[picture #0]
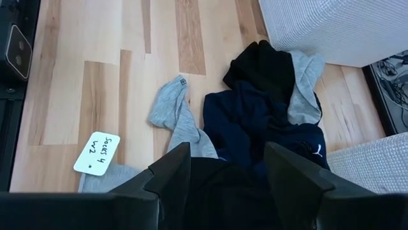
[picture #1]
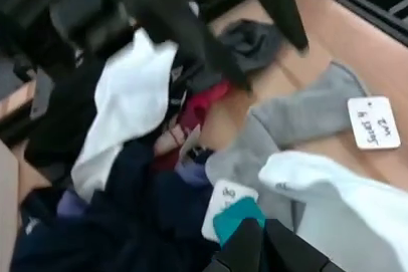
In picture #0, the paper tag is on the left.
